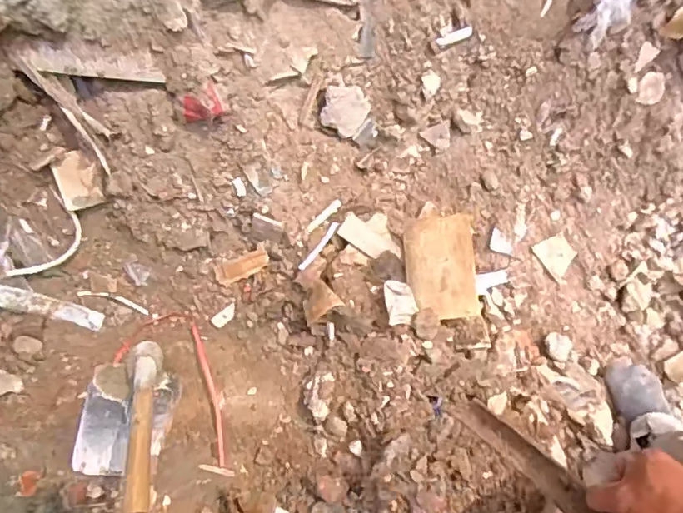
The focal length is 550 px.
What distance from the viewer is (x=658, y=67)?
98.2cm

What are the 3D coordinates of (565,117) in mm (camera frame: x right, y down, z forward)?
(433, -267, 1056)

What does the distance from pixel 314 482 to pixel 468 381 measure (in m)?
0.34

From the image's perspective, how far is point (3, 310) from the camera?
106.3 cm

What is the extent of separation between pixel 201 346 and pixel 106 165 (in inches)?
15.86

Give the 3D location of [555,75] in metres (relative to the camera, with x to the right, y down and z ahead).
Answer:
(0.405, -0.343, 1.038)

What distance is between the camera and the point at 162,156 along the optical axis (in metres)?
0.99

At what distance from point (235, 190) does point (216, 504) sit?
1.938 ft

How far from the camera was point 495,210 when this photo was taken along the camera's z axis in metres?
1.11

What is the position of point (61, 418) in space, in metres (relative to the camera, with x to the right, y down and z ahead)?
(-0.550, 0.318, 1.075)

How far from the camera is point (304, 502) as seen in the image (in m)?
1.01

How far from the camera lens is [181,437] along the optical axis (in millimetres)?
1065

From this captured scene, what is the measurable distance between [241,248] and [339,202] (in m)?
0.22

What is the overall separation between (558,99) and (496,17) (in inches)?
7.86

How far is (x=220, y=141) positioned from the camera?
3.300 ft

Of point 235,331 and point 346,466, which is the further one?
point 235,331

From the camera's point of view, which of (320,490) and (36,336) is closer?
(320,490)

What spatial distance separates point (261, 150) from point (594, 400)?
2.579ft

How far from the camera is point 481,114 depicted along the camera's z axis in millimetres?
1108

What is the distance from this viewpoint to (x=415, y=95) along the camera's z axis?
1095mm

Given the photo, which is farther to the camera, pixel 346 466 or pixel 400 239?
pixel 400 239
